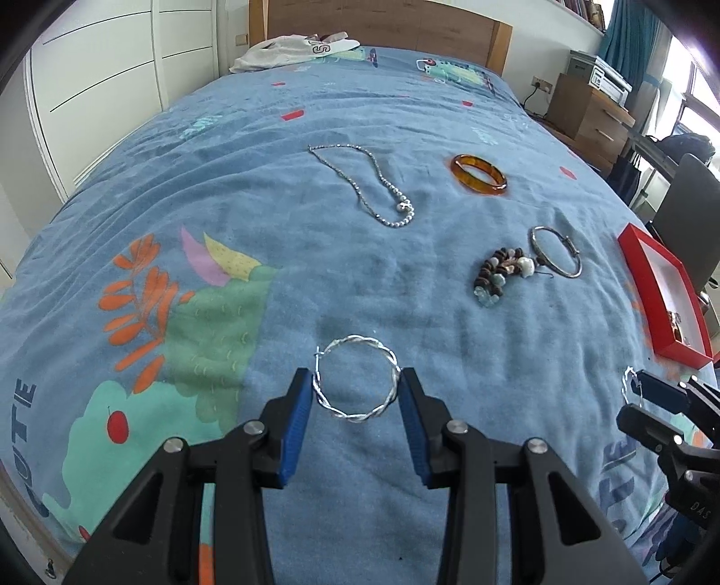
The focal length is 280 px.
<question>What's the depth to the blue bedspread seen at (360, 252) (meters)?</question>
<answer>approximately 0.204 meters</answer>
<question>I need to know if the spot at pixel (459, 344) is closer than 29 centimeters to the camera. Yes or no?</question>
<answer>yes</answer>
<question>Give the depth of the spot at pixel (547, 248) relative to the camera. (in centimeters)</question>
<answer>approximately 22.9 centimeters</answer>
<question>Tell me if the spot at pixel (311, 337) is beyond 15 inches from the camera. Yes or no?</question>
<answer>no</answer>
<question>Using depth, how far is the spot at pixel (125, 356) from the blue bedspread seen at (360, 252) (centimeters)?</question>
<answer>approximately 19.6 centimeters</answer>
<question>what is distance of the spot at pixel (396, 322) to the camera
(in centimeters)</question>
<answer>approximately 17.8 centimeters</answer>
